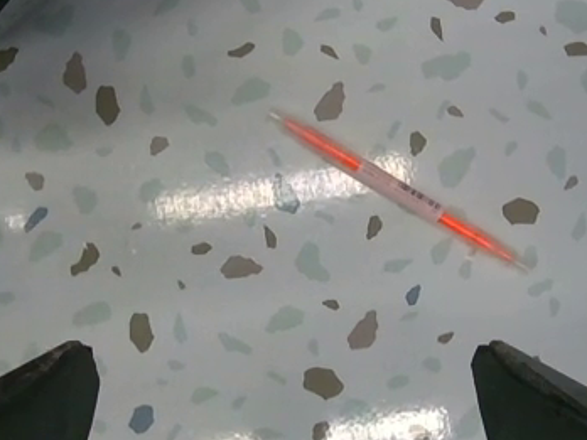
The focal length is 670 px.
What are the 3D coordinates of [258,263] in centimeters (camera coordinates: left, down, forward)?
(1.8, 2.3, 34.5)

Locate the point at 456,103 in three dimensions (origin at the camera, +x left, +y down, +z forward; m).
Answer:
(-0.085, -0.060, 0.352)

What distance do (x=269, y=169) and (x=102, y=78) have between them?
9.9 centimetres

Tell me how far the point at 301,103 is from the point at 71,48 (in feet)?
0.40

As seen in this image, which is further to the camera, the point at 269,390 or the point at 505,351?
the point at 269,390

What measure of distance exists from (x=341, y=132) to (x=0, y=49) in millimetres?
183

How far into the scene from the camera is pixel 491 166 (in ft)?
1.15

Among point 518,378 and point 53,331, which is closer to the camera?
point 518,378

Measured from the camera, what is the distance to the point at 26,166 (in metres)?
0.35

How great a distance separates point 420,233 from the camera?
347mm

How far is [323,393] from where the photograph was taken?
13.44 inches

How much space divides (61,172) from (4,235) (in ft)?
0.15

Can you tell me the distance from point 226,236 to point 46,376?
0.749ft

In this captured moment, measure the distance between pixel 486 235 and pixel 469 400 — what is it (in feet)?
0.28

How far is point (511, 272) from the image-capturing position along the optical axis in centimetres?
34.6

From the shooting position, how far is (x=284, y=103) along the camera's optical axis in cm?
35.1

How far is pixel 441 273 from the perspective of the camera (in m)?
0.35

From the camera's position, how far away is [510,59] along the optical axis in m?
0.35

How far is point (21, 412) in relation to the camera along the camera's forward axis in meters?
0.11

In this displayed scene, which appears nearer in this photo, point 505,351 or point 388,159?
point 505,351

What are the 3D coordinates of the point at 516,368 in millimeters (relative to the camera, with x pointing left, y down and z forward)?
(-42, 28, 124)
